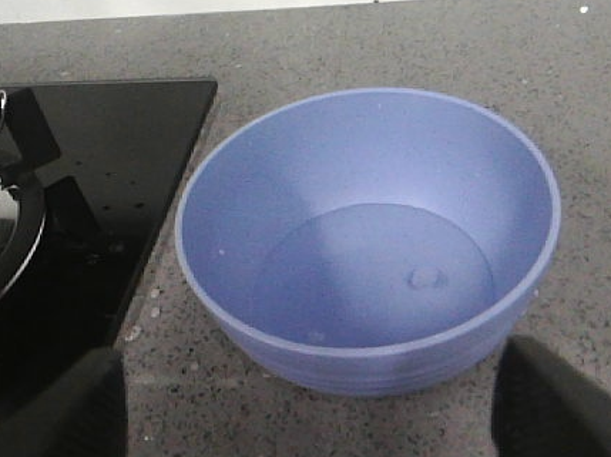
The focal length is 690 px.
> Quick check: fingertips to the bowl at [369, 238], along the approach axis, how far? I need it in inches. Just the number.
8.4
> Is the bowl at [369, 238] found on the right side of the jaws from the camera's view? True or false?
True
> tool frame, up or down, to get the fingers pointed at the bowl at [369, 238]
down
